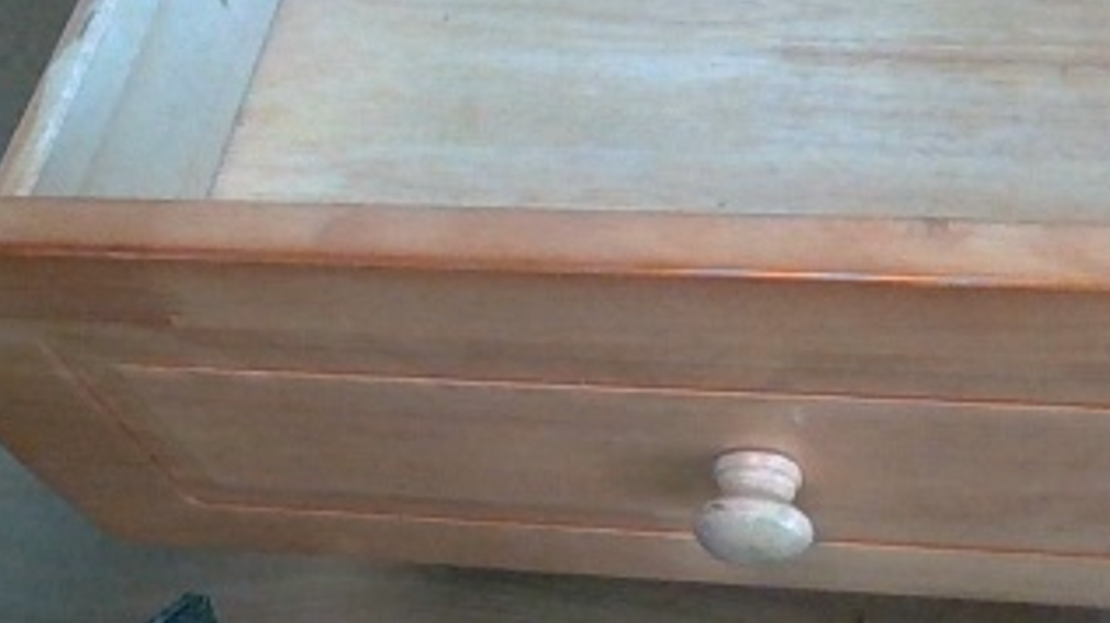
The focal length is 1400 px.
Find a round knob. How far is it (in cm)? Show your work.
Location: (751, 526)
Opposite edges: (756, 453), (756, 561)
Apparent size = 561 − 453 = 108 px
Actual size ≈ 2.2 cm
Depth = focal length × actual size / apparent size = 1400 × 2.2 / 108 = 28.5 cm
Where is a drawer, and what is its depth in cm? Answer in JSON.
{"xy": [1031, 89], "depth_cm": 39.0}
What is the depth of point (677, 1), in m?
0.42
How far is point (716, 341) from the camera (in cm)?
25.4
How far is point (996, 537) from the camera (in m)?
0.31
